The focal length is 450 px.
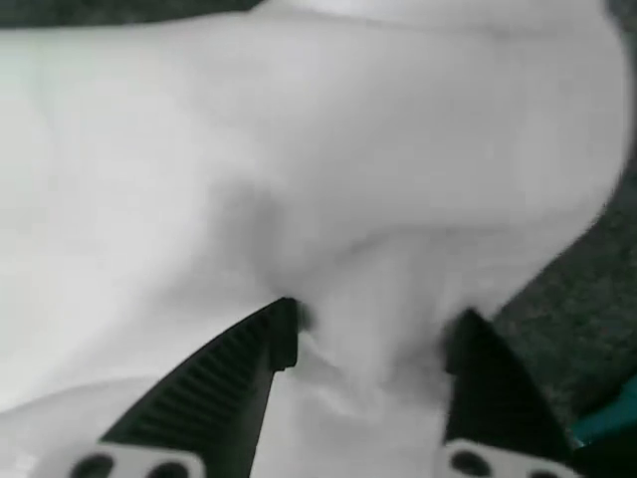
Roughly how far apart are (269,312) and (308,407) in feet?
0.124

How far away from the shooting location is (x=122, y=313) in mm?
121

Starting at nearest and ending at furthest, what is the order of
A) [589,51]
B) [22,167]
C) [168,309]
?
1. [589,51]
2. [22,167]
3. [168,309]

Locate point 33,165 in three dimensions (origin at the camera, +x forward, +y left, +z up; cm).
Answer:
(10.0, 6.6, 1.6)

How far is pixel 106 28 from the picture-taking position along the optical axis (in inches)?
3.41

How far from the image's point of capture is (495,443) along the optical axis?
0.080 meters

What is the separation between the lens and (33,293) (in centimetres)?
11.7

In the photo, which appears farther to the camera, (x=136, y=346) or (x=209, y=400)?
(x=136, y=346)

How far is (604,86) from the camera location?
8.3 cm

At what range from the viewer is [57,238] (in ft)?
0.362

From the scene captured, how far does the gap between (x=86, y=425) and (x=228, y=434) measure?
82 mm

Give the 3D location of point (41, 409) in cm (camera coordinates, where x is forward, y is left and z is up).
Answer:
(13.7, 8.8, -5.2)

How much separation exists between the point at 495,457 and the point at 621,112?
0.067m

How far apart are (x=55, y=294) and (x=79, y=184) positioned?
3.3 cm

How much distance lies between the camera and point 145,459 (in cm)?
7.2

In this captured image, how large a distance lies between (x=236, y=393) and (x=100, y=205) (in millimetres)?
55

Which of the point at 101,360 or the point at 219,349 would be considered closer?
the point at 219,349

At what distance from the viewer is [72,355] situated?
0.416 feet

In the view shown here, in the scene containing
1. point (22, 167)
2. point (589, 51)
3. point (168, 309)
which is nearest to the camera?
point (589, 51)

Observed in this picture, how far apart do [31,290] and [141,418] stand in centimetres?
5.8

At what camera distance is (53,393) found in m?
0.135

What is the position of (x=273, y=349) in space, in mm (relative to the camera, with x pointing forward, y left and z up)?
(113, 14, -28)

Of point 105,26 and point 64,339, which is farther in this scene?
point 64,339
